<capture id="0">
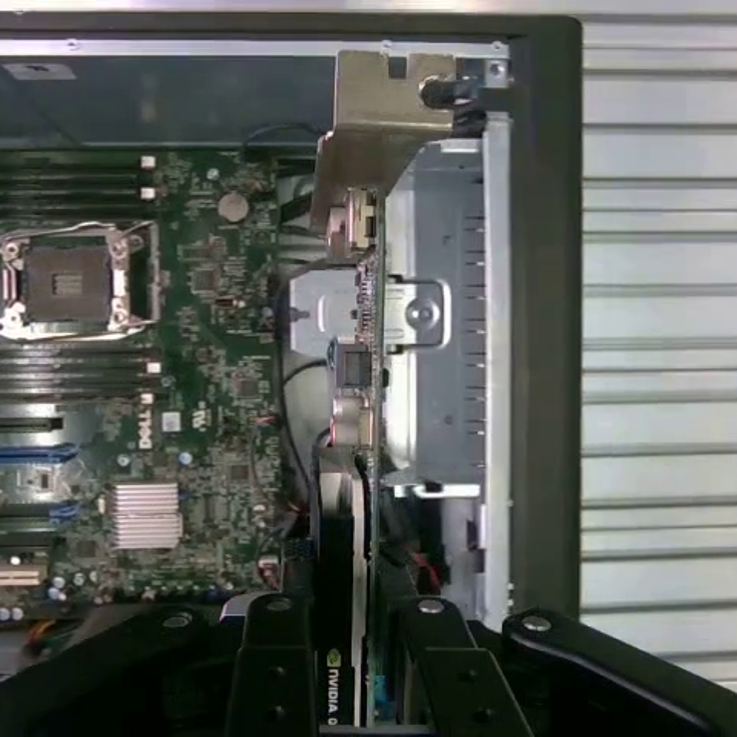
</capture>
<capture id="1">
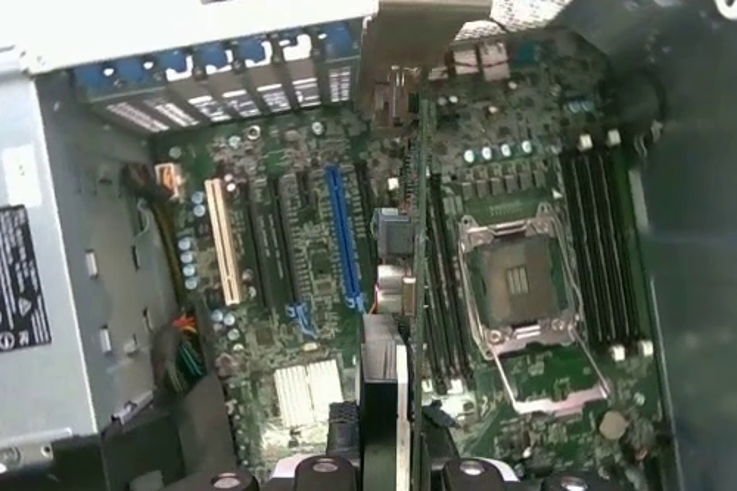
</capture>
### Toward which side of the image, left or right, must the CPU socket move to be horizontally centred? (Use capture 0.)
right

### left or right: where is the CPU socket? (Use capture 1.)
right

